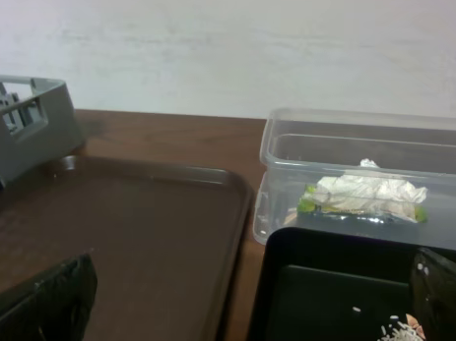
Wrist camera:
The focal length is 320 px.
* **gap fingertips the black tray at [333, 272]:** 23.3 cm
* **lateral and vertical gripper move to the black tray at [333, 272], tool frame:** 8.1 cm right; 14.9 cm down
